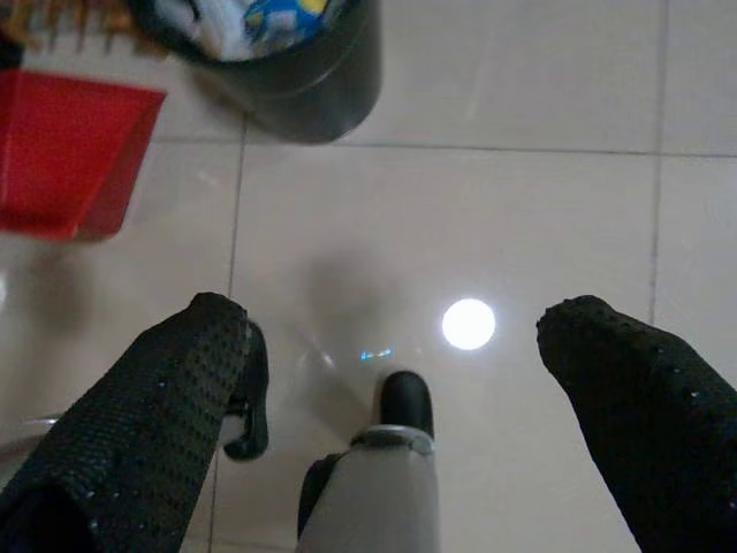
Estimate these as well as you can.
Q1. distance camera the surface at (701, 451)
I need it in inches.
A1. 2.5 inches.

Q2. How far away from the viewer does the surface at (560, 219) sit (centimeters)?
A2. 62.4 centimeters.

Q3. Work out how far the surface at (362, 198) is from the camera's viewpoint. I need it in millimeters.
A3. 654 millimeters.

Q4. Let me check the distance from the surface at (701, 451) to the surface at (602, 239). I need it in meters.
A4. 0.621 meters.

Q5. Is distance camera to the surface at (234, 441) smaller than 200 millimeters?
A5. No.

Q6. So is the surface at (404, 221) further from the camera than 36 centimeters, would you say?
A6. Yes.

